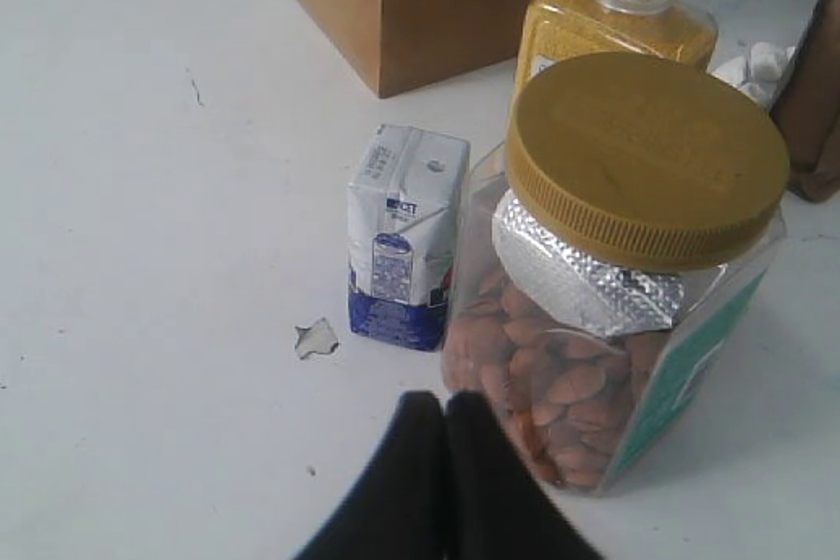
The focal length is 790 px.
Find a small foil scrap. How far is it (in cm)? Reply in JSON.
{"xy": [313, 337], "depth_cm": 38.4}
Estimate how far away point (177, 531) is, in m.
0.315
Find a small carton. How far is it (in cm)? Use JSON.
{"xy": [405, 232], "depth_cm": 32.7}
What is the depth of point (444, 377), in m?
0.371
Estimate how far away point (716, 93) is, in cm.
28.2
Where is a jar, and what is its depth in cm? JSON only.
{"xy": [628, 256], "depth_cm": 24.4}
